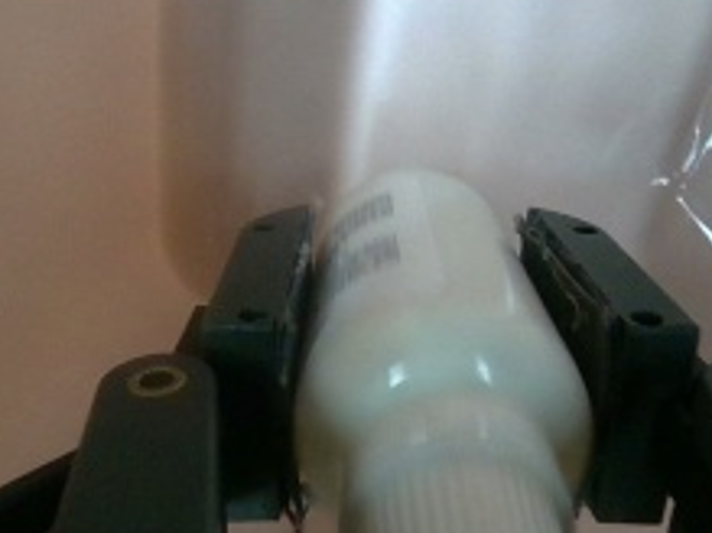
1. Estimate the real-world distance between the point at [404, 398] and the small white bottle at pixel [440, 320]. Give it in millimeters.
9
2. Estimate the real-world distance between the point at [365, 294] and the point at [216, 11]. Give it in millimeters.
70
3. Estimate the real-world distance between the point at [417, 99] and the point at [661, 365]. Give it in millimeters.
70
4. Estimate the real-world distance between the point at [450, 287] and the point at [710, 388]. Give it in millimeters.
27
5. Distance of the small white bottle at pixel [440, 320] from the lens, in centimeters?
7.3
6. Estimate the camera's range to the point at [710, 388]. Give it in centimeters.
6.9
